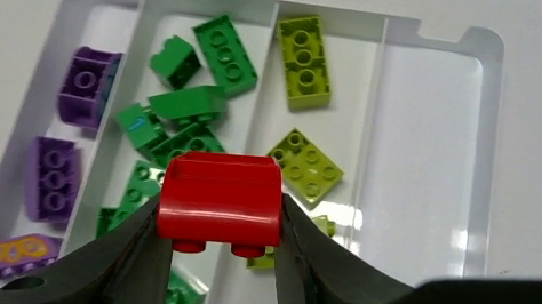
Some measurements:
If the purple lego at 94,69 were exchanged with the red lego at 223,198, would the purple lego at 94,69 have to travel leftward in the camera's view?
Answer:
no
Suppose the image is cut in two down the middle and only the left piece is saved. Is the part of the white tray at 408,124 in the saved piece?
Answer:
no
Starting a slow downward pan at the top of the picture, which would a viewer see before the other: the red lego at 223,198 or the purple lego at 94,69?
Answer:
the purple lego
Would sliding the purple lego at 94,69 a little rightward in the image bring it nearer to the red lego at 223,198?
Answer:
yes
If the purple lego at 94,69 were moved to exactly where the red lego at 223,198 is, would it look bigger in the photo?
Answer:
yes
